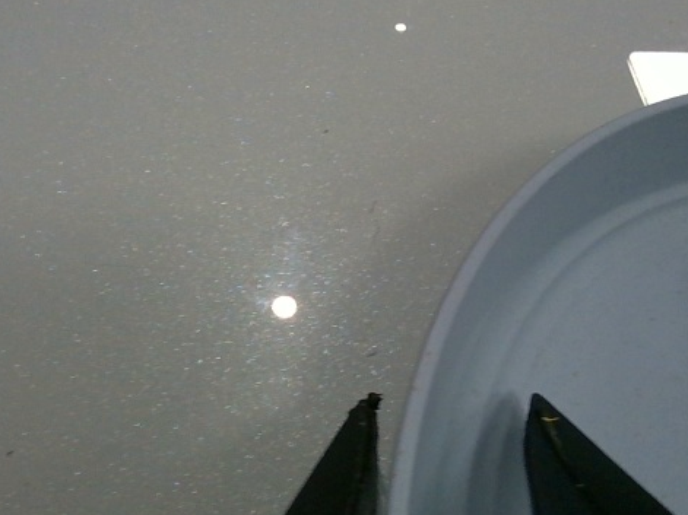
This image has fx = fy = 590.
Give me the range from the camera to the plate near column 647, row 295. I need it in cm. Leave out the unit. 11.5
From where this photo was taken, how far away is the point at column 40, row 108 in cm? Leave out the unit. 15.6
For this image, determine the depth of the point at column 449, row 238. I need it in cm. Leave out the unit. 13.6
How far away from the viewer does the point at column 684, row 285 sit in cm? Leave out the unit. 11.7
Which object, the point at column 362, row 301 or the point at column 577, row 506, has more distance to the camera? point at column 362, row 301
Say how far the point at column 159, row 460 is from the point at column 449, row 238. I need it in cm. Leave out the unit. 7.7
